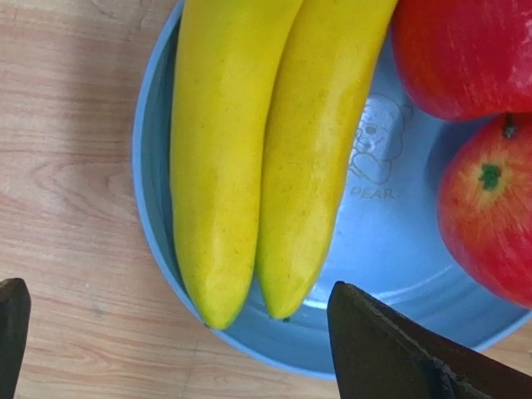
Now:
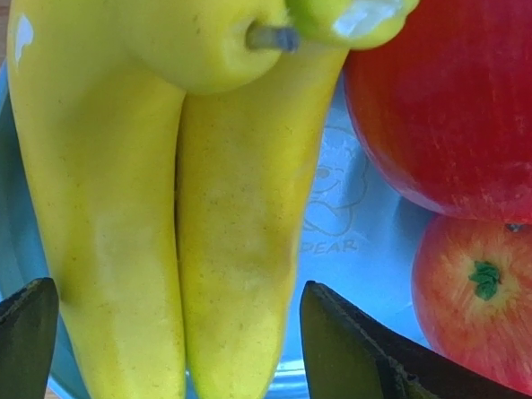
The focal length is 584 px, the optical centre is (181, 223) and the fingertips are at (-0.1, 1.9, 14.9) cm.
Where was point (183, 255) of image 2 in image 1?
[268, 153]
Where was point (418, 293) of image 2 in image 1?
[442, 207]
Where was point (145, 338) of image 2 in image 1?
[235, 206]
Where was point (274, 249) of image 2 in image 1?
[335, 148]
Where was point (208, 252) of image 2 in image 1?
[288, 147]
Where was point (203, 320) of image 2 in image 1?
[275, 207]
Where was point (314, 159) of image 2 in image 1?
[370, 78]
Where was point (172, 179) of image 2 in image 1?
[272, 87]
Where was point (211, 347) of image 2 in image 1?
[279, 230]
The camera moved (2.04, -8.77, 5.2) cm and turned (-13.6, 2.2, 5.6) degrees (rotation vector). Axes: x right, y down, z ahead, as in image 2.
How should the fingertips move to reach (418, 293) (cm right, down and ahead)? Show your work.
Match in image 1: (442, 207)
Lens distortion: small
Without the rotation = (442, 207) rotated by (13.6, -2.2, -5.6) degrees = (416, 41)
Parallax in y = 41 - 293 = -252 px
Pixels from centre = 41 - 223 = -182 px
Depth = (focal length × move down - pixels from centre × move ahead) / parallax = (584 × (-8.77) - (-182) × 5.2) / (-252) = (-5121.68 - (-946.4)) / (-252) = -4175.28 / (-252) = 16.6 cm
Right of the camera = (x - centre x) × depth / focal length = (418 - 181) × 16.6 / 584 = 6.7 cm
Down from the camera = (y - centre y) × depth / focal length = (293 - 223) × 16.6 / 584 = 2.0 cm
From the fingertips = (right, down, depth) - fingertips = (6.7, 2.0, 16.6) - (-0.1, 1.9, 14.9) = (6.8, 0.1, 1.7) cm
Between the fingers? no
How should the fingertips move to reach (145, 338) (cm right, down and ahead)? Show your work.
Match in image 1: (235, 206)
Lens distortion: small
Without the rotation = (235, 206) rotated by (13.6, -2.2, -5.6) degrees = (205, 60)
Parallax in y = 60 - 338 = -278 px
Pixels from centre = 60 - 223 = -163 px
Depth = (focal length × move down - pixels from centre × move ahead) / parallax = (584 × (-8.77) - (-163) × 5.2) / (-278) = (-5121.68 - (-847.6)) / (-278) = -4274.08 / (-278) = 15.4 cm
Right of the camera = (x - centre x) × depth / focal length = (145 - 181) × 15.4 / 584 = -0.9 cm
Down from the camera = (y - centre y) × depth / focal length = (338 - 223) × 15.4 / 584 = 3.0 cm
From the fingertips = (right, down, depth) - fingertips = (-0.9, 3.0, 15.4) - (-0.1, 1.9, 14.9) = (-0.8, 1.1, 0.5) cm
Between the fingers? maybe
